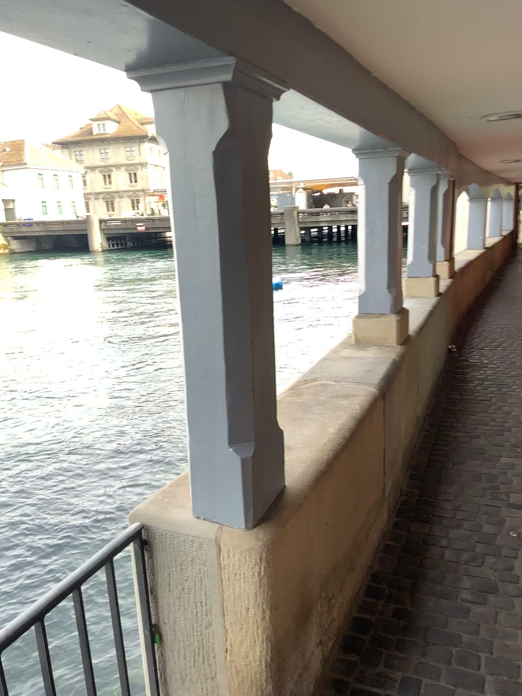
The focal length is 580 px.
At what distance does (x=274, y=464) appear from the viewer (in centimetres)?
171

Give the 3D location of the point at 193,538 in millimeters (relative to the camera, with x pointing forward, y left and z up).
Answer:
(1574, 182, -539)

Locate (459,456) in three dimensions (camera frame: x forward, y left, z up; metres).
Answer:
(3.55, -1.23, -0.71)

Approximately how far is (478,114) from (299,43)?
2.62m

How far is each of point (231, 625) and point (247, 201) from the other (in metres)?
1.14

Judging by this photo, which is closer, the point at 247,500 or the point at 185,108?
the point at 185,108

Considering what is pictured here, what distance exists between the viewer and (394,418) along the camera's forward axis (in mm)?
3295

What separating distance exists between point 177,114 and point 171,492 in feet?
3.44

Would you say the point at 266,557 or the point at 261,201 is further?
the point at 266,557

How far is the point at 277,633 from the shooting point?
1.65 m

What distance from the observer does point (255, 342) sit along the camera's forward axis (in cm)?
149

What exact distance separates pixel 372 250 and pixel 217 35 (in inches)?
90.6

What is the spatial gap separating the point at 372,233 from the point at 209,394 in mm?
2164

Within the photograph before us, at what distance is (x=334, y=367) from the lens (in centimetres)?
302

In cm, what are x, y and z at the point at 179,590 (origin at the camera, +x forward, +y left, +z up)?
(164, 23, -71)

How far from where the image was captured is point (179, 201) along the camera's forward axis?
4.65 feet

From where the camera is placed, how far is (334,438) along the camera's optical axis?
213 cm

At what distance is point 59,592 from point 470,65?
2.38m

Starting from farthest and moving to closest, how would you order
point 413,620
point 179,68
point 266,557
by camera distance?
point 413,620
point 266,557
point 179,68

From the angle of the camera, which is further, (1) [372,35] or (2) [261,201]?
(1) [372,35]

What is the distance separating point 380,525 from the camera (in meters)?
2.85

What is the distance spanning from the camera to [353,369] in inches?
117

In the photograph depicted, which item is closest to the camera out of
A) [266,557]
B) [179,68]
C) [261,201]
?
[179,68]
